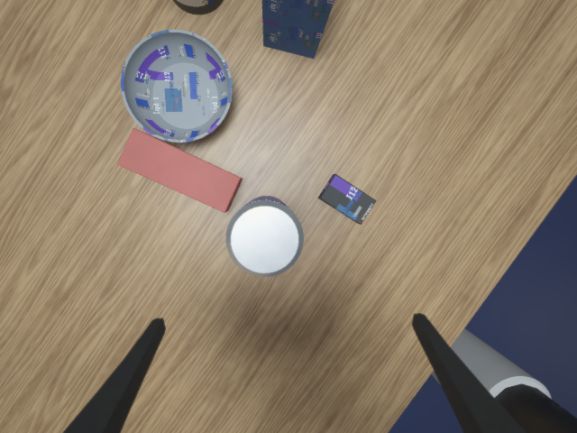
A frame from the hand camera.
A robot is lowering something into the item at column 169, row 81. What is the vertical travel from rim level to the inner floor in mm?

29

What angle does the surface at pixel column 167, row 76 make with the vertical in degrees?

90

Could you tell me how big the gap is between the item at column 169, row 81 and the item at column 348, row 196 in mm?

122

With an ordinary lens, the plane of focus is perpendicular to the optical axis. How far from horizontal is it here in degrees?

6

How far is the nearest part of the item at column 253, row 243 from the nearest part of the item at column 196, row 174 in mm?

14

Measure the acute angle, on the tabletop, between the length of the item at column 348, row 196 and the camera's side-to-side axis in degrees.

32

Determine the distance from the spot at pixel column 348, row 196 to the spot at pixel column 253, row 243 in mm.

153

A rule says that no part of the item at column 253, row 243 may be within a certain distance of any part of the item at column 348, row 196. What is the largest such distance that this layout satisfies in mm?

34

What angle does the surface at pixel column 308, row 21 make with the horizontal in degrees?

90

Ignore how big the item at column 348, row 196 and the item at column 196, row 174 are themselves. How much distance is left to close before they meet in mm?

83

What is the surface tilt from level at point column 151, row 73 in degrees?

47

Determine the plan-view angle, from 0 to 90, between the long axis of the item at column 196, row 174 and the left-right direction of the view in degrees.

25

